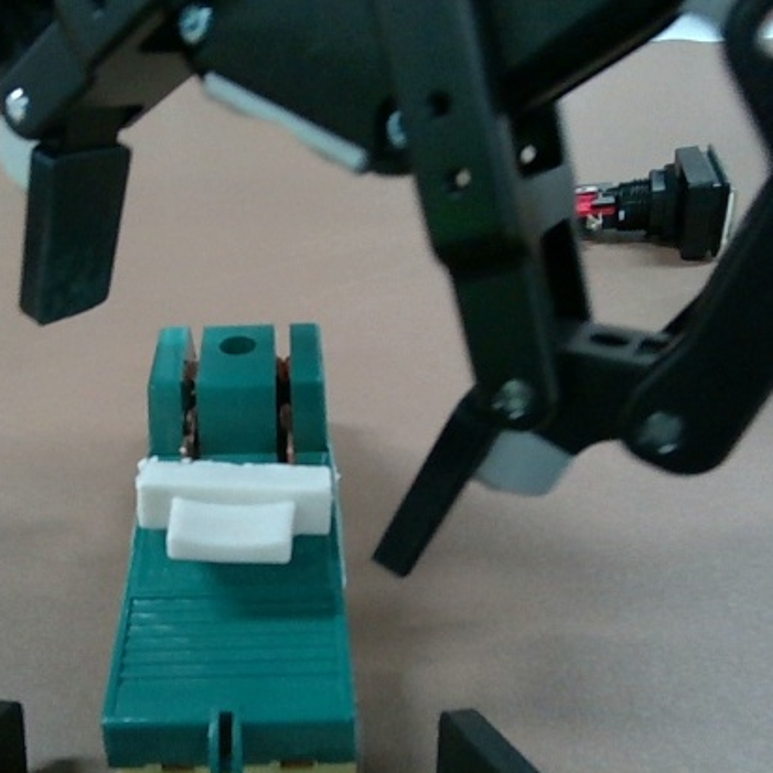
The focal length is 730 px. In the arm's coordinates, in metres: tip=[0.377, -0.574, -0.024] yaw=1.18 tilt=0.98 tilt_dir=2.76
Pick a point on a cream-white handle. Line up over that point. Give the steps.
Cream-white handle: pixel (234, 512)
Where the gripper would land: (236, 735)
Offset right in the image ≈ 0.003 m
Offset up in the image ≈ 0.011 m
Image right, in the arm's axes = (cos(yaw), sin(yaw)) = (cos(1.18), sin(1.18)) = (0.381, 0.925)
Image up, in the arm's axes = (-sin(yaw), cos(yaw)) = (-0.925, 0.381)
Move = offset right * image right + offset up * image up = 0.003 * (0.381, 0.925) + 0.011 * (-0.925, 0.381) = (-0.009, 0.007) m
Goal = tip + move = (0.377, -0.574) + (-0.009, 0.007) = (0.368, -0.567) m
Distance to move = sqrt((-0.009)^2 + 0.007^2) = 0.011 m
Lined up before the move (within 0.02 m)? 0.011 < 0.02, so yes
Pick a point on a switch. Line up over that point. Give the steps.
Switch: pixel (234, 640)
Where the gripper would land: (236, 735)
Offset right in the image ≈ 0.003 m
Offset up in the image ≈ -0.006 m, after correcting for the viewing angle (in raw pixels, the point is above the landing spot)
Image right, in the arm's axes = (cos(yaw), sin(yaw)) = (cos(1.18), sin(1.18)) = (0.381, 0.925)
Image up, in the arm's axes = (-sin(yaw), cos(yaw)) = (-0.925, 0.381)
Move = offset right * image right + offset up * image up = 0.003 * (0.381, 0.925) + (-0.006) * (-0.925, 0.381) = (0.007, 0.000) m
Goal = tip + move = (0.377, -0.574) + (0.007, 0.000) = (0.384, -0.574) m
Distance to move = sqrt(0.007^2 + 0.000^2) = 0.007 m
Lined up before the move (within 0.02 m)? 0.007 < 0.02, so yes
